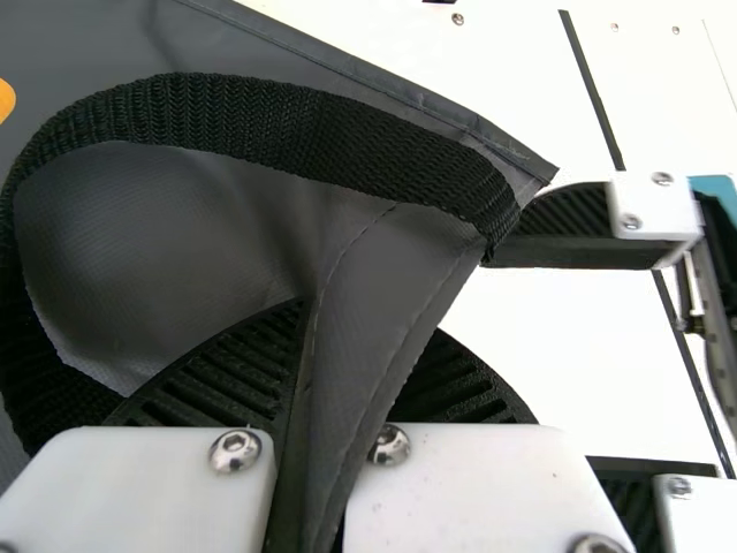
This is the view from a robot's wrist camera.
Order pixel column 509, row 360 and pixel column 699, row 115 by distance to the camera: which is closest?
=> pixel column 509, row 360
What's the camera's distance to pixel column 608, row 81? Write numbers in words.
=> five hundred forty-two millimetres
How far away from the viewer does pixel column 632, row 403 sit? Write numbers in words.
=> four hundred fifty-five millimetres
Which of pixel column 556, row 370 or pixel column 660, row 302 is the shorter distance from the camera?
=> pixel column 556, row 370
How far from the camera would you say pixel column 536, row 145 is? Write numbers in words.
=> four hundred seventy-one millimetres
